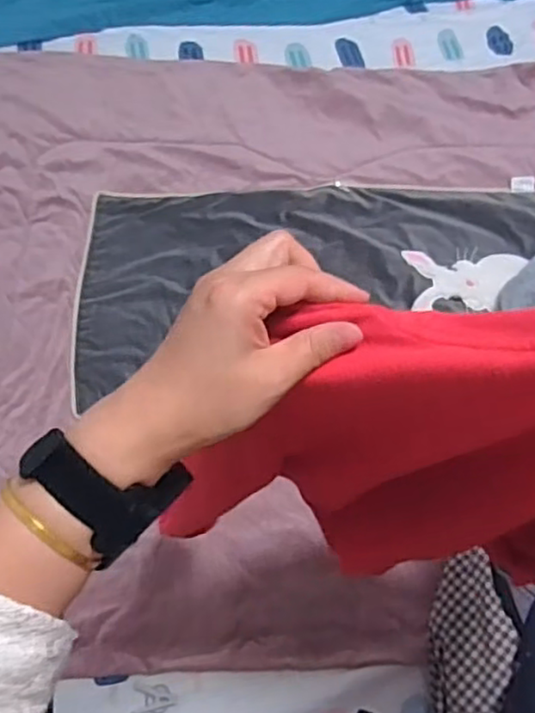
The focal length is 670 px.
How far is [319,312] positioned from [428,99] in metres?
0.93

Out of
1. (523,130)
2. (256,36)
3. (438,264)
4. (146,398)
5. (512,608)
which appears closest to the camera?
(146,398)

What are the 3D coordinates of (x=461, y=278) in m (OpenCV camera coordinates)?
(0.293, -0.117, 0.990)

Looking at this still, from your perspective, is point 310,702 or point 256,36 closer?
point 310,702

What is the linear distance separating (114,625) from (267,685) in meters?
0.19

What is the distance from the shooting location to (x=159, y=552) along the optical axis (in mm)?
838

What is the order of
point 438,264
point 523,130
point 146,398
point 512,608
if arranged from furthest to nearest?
point 523,130
point 438,264
point 512,608
point 146,398

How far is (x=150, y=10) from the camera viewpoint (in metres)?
1.21

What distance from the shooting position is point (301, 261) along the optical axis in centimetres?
34.3

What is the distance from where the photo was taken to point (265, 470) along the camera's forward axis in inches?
17.00

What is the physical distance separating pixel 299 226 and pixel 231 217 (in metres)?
0.10

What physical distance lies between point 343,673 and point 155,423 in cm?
59.9

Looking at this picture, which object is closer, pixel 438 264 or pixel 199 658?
pixel 199 658

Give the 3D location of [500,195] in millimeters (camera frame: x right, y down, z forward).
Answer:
(374, -256, 1053)

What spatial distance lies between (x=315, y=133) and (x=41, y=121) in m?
0.45

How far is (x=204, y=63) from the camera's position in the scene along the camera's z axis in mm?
1171

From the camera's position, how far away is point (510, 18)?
126.1 cm

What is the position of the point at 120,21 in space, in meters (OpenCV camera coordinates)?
(-0.256, -0.594, 1.214)

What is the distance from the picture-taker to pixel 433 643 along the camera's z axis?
0.77 meters

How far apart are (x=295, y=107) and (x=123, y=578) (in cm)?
78.4

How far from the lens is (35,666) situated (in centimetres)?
30.9

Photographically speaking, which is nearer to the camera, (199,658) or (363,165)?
(199,658)

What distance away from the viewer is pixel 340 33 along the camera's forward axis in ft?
4.07
